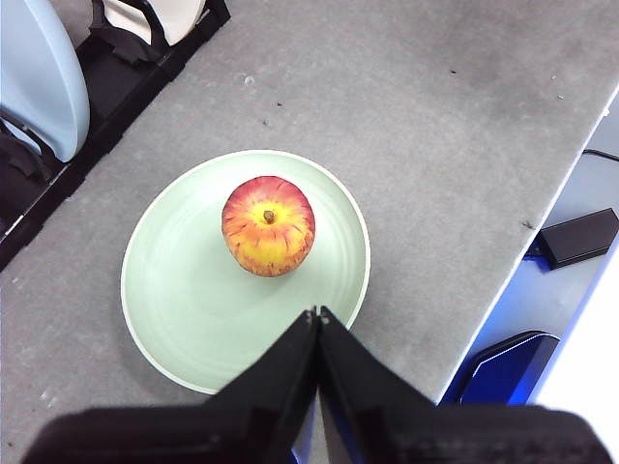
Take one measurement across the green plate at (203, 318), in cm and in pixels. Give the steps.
Real span ~ 19.7 cm
Edges: (125, 318), (356, 206)
Span in pixels = sqrt((356 - 125)**2 + (318 - 206)**2) = 257 px
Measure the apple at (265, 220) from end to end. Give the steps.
Real span ~ 7.1 cm
Edges: (246, 181), (291, 270)
Span in pixels = sqrt((291 - 246)**2 + (270 - 181)**2) = 100 px
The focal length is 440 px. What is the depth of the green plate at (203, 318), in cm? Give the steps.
Depth = focal length * real span / span in pixels = 440 * 19.7 / 257 = 33.7 cm
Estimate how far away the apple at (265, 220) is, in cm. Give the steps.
Depth = focal length * real span / span in pixels = 440 * 7.1 / 100 = 31.2 cm
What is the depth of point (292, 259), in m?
0.310
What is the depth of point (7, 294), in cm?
39.7
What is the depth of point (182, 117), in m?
0.442
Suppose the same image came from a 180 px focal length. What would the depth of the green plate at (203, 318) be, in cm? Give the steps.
Depth = focal length * real span / span in pixels = 180 * 19.7 / 257 = 13.8 cm
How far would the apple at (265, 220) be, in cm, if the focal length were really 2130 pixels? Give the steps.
Depth = focal length * real span / span in pixels = 2130 * 7.1 / 100 = 151.2 cm
